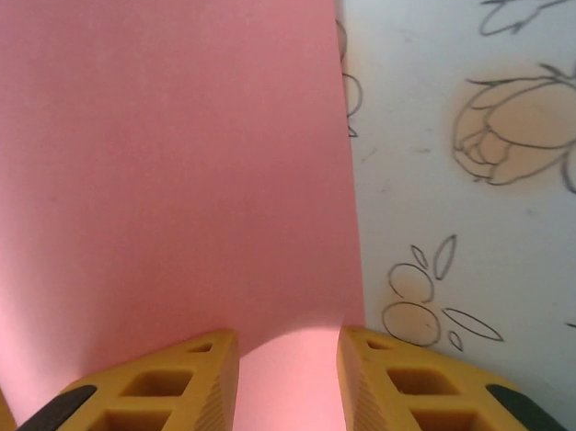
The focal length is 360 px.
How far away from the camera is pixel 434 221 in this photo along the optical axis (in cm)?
6.9

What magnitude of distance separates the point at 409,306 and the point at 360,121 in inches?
1.61

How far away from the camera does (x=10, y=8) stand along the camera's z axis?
2.71 inches

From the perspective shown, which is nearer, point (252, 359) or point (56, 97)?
point (56, 97)

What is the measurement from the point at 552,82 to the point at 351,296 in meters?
0.056

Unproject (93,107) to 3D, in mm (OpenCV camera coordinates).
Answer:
(-41, -23, 76)

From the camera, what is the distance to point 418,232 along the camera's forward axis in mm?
72

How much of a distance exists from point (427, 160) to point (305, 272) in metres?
0.038

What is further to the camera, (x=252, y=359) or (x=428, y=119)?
(x=252, y=359)

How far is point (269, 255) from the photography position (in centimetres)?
8.6

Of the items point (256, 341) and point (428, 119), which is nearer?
point (428, 119)

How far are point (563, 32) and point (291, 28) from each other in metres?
0.044

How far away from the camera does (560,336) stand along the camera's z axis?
0.062 meters

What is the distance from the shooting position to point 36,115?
0.075 m

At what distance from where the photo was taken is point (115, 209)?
0.266ft

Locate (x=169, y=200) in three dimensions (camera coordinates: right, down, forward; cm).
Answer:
(-2.7, -0.3, 8.3)

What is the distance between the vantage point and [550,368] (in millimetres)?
65

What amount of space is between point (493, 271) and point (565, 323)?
14mm

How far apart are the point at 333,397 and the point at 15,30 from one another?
4.42 inches

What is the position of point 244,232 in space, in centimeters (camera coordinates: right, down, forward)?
(-1.0, 0.4, 8.5)

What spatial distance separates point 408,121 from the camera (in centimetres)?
6.7
